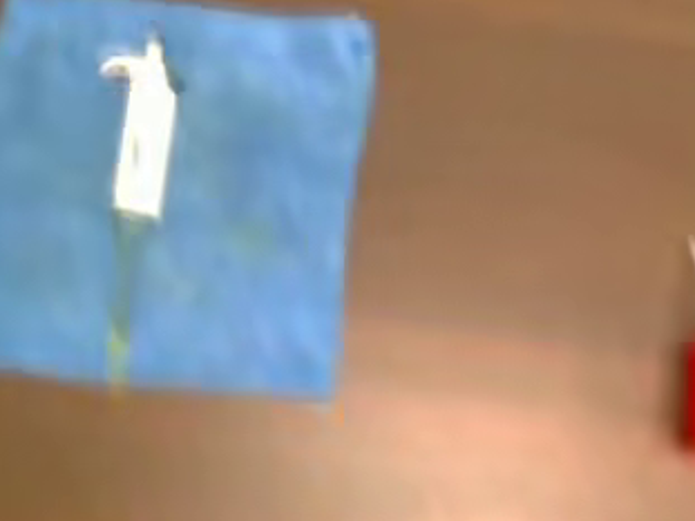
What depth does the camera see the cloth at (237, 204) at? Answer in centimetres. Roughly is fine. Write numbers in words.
fifty-four centimetres
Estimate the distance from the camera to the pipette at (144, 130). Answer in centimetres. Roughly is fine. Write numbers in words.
fifty-four centimetres
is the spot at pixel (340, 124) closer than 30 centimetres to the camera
no
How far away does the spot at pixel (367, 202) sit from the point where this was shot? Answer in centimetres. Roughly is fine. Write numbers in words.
fifty-five centimetres
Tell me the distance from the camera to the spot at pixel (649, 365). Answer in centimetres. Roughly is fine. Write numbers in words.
fifty-one centimetres
